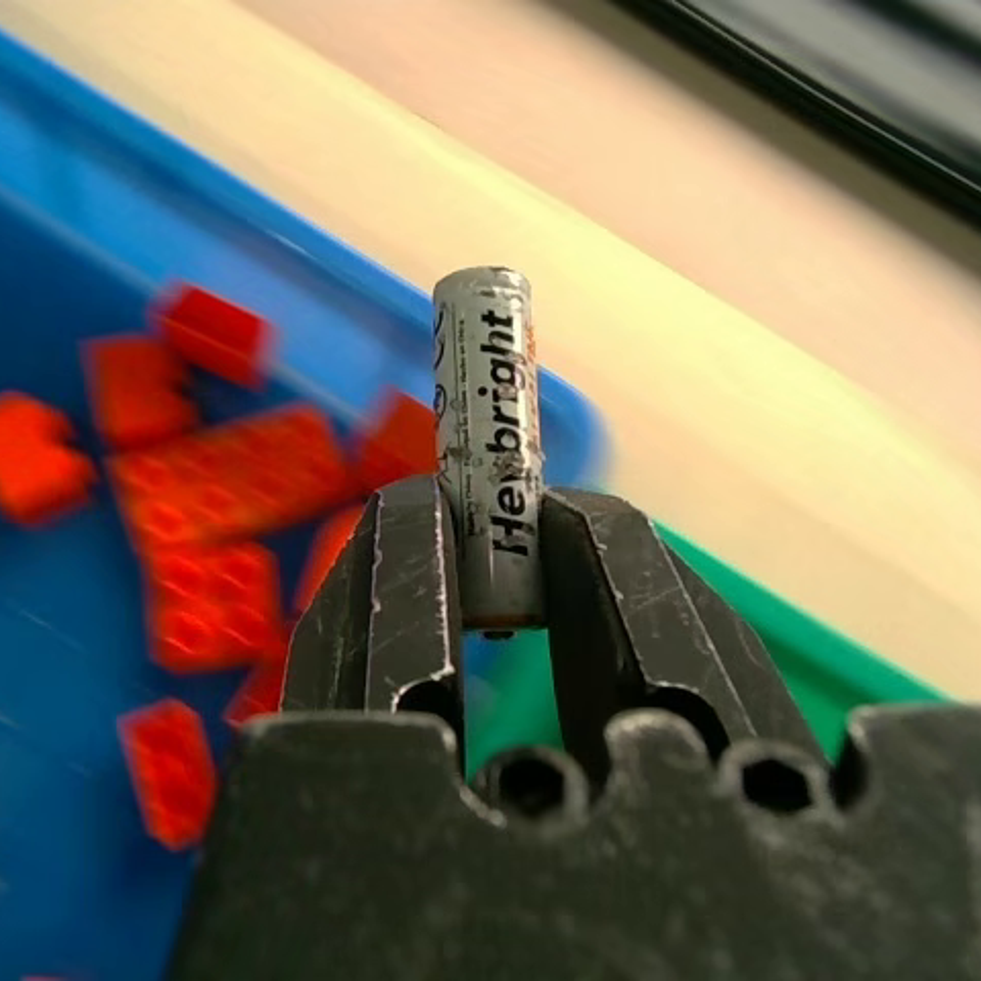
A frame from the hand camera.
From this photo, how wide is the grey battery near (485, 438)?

0.014 m.

